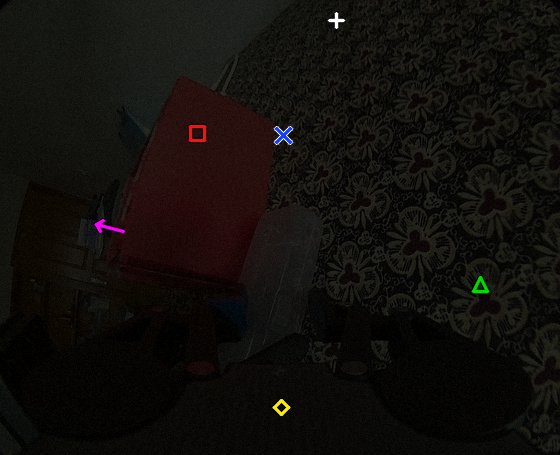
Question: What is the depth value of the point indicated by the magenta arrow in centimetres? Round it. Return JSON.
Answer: {"result_cm": 114}

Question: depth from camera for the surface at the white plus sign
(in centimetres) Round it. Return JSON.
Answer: {"result_cm": 25}

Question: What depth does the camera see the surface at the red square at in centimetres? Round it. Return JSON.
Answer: {"result_cm": 22}

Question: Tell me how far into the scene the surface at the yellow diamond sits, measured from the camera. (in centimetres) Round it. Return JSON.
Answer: {"result_cm": 4}

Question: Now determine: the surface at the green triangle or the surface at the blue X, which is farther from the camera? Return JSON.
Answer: {"result": "surface at the blue X"}

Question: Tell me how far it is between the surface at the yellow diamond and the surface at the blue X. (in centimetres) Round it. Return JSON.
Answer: {"result_cm": 27}

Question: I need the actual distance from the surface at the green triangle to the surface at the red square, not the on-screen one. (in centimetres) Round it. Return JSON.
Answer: {"result_cm": 24}

